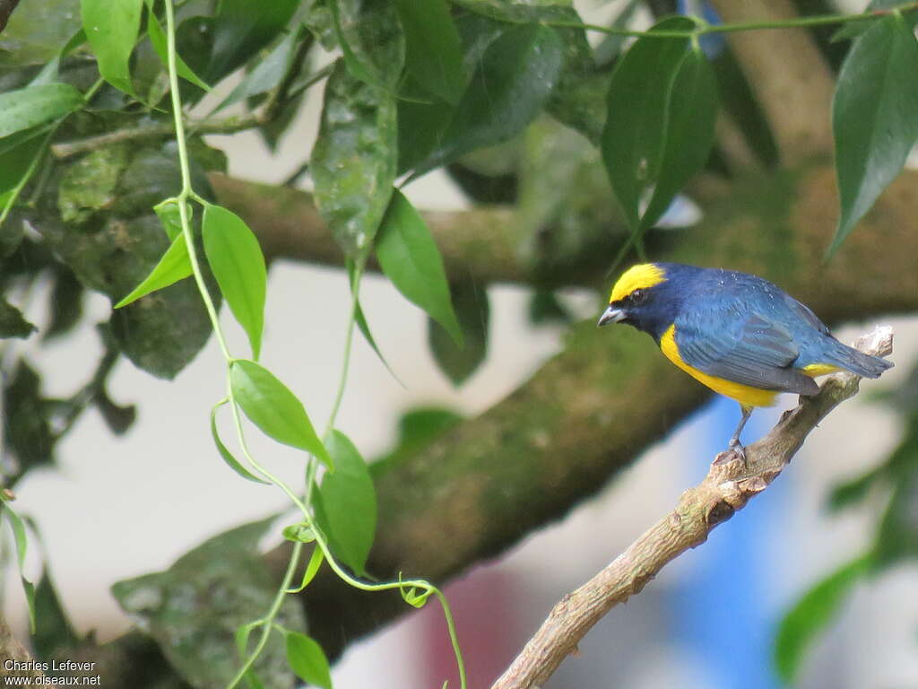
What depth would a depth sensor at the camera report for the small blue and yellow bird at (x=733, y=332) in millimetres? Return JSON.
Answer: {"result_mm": 589}
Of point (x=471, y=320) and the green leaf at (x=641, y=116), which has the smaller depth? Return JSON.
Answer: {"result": "green leaf at (x=641, y=116)"}
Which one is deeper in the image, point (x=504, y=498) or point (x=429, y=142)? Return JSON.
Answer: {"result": "point (x=504, y=498)"}
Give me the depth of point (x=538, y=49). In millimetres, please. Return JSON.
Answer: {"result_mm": 526}
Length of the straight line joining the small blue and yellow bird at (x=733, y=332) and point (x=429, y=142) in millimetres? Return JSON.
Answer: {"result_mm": 133}
